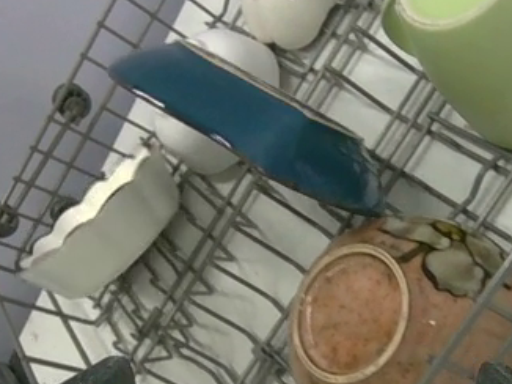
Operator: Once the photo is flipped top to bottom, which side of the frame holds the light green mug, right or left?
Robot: right
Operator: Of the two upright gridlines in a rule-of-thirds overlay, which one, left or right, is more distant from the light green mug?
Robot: left
